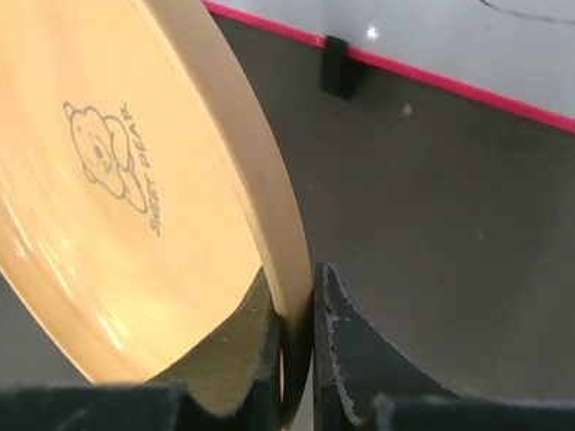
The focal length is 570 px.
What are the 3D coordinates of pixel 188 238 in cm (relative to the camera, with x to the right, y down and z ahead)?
(-2.9, 0.7, 16.7)

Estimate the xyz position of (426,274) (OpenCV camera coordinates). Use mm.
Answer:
(71, 30, 287)

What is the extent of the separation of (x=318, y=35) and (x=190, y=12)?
0.217 metres

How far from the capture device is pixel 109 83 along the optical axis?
0.519ft

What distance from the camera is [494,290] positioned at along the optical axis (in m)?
0.269

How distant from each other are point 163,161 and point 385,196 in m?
0.170

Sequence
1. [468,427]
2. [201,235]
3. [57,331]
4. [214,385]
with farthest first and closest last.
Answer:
[57,331], [201,235], [214,385], [468,427]

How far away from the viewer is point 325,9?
0.954 ft

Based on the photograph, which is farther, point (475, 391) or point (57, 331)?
point (475, 391)

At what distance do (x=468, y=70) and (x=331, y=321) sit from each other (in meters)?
0.192

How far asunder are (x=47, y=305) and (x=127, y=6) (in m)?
0.138

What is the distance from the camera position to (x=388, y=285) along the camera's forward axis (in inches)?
11.70

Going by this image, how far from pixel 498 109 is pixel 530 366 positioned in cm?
12.5

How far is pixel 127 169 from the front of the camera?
0.175 meters

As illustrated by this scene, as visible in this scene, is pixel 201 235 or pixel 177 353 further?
pixel 177 353

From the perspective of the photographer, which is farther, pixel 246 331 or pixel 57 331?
pixel 57 331

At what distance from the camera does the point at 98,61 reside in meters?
0.157

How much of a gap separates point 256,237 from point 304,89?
25.2cm

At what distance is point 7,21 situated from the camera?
0.587ft

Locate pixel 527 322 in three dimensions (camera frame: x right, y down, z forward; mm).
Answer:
(112, 50, 260)

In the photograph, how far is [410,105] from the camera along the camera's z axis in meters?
0.303

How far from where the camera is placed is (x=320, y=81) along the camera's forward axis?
305 mm

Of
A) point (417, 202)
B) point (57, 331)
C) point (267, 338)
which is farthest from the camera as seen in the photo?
point (417, 202)
